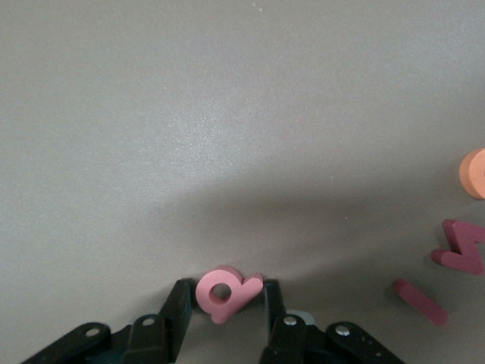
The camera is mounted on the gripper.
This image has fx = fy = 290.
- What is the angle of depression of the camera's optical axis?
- 88°
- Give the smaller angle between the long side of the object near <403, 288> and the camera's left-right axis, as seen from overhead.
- 39°
